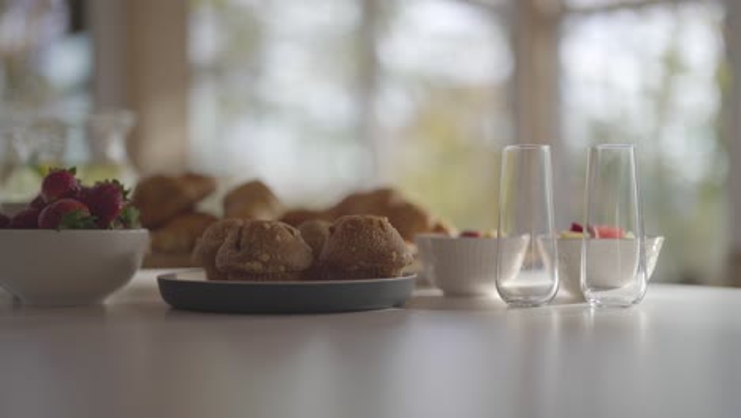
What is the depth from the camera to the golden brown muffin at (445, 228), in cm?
163.1
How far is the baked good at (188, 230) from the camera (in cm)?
166.3
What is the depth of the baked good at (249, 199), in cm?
176.1
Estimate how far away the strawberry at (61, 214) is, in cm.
97.7
